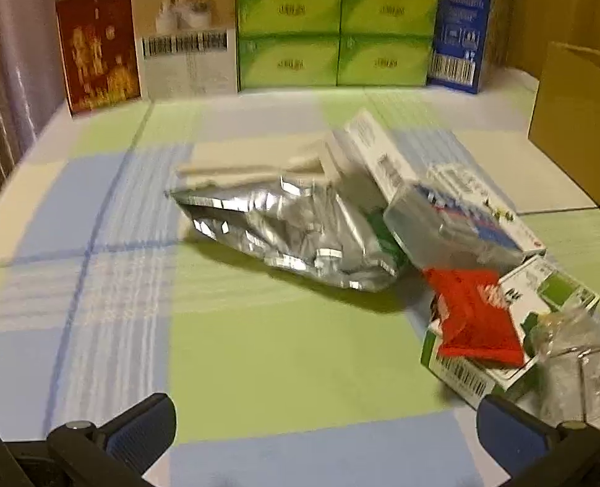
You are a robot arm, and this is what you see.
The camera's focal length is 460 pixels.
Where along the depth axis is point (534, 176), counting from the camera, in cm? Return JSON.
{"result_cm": 43}
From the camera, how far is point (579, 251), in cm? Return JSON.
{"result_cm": 33}
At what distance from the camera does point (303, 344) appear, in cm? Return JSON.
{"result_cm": 26}
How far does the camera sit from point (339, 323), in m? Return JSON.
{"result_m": 0.28}
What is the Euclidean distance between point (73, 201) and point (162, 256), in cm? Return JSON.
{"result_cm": 13}
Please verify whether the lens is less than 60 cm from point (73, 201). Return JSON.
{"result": true}
